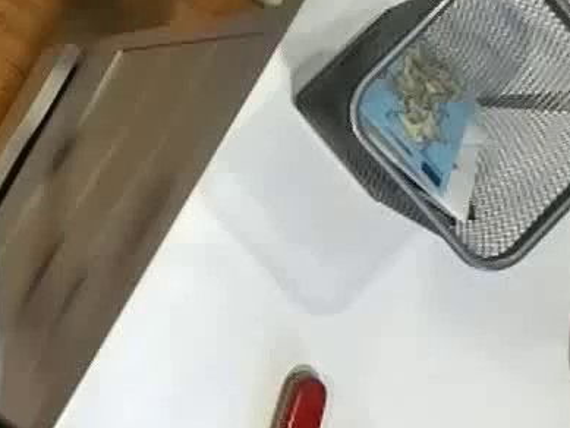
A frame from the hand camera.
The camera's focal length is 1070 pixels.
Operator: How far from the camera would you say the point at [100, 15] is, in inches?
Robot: Close to 52.0 inches.
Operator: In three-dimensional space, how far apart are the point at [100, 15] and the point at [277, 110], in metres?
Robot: About 0.853 metres apart.
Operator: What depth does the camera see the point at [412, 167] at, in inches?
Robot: I'd estimate 18.1 inches.
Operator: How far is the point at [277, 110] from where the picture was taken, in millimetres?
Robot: The camera is 521 millimetres from the point at [277, 110].
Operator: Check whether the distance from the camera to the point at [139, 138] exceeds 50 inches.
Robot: No.
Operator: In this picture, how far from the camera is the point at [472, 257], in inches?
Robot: Estimated at 18.1 inches.
